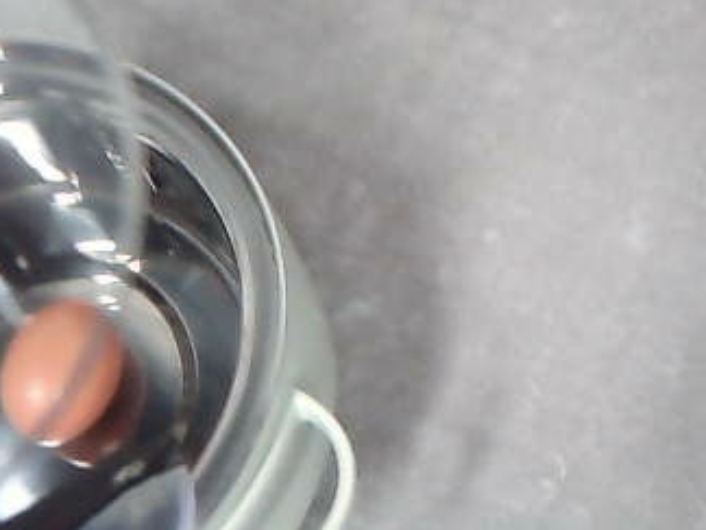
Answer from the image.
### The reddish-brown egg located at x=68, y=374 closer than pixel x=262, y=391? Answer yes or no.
No.

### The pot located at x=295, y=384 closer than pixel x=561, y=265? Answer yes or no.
Yes.

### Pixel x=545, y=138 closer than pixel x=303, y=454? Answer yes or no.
No.

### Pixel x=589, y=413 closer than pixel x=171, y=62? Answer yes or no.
Yes.

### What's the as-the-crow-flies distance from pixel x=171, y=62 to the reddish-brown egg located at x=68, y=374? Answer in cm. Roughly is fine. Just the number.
22

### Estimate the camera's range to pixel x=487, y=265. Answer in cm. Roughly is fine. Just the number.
49

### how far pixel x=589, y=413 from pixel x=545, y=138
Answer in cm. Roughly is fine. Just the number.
15

